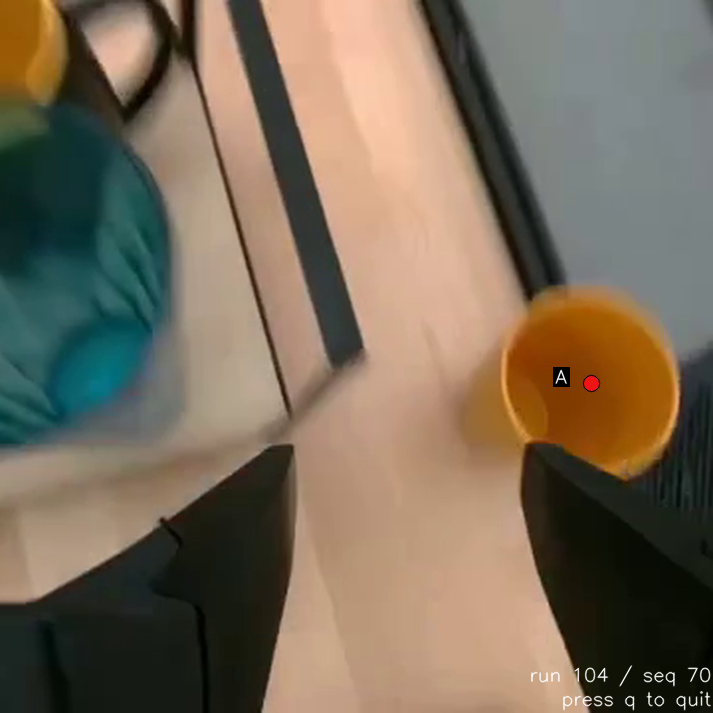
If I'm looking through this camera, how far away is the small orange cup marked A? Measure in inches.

I'd estimate 12.7 in.

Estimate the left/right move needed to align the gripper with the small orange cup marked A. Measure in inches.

For the small orange cup marked A: 4.4 in to the right.

